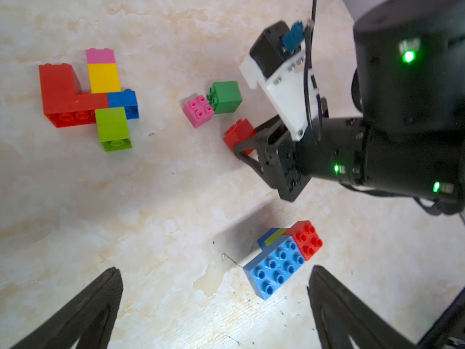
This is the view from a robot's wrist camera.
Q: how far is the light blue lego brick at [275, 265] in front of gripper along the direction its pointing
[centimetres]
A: About 8.0 centimetres.
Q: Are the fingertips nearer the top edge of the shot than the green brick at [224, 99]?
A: No.
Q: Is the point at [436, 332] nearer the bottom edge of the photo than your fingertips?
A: Yes.
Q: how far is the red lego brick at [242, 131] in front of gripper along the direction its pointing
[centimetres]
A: About 20.0 centimetres.
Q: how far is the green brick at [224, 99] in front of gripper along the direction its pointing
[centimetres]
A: About 23.0 centimetres.
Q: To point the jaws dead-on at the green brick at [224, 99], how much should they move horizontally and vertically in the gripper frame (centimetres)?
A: 1.7 centimetres to the right, 4.3 centimetres up.
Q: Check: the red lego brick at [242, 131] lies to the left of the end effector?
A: No.
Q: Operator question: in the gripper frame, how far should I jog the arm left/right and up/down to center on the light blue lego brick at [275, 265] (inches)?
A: 2.6 inches to the right, 3.6 inches down.
